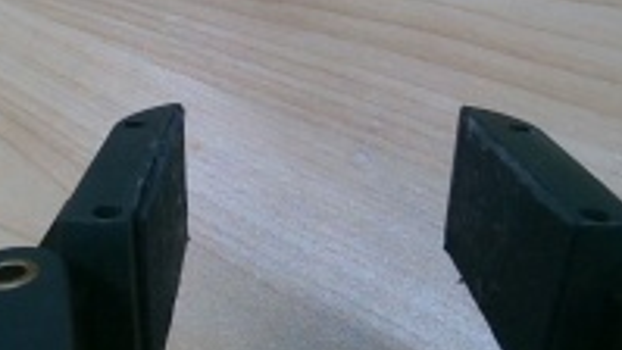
| deeper of the surface at (x=342, y=139) and the surface at (x=348, y=295) | The surface at (x=342, y=139) |
| the surface at (x=51, y=323) ↔ the surface at (x=348, y=295) distance | 0.080 meters |
| the surface at (x=395, y=348) depth (from camera) | 0.128 meters |
